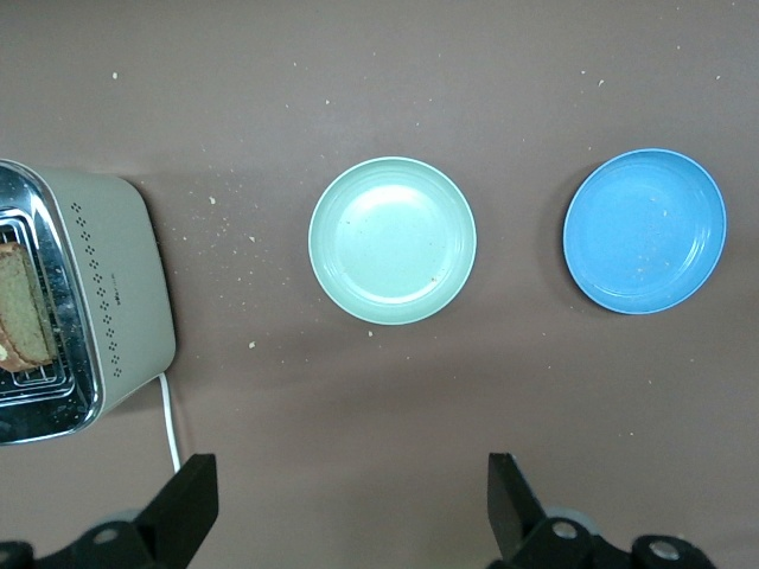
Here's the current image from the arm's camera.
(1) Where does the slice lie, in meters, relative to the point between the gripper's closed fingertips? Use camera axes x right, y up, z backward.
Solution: (-0.281, 0.013, -0.207)
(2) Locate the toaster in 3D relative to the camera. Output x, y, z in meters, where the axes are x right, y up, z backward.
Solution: (-0.271, 0.056, -0.412)
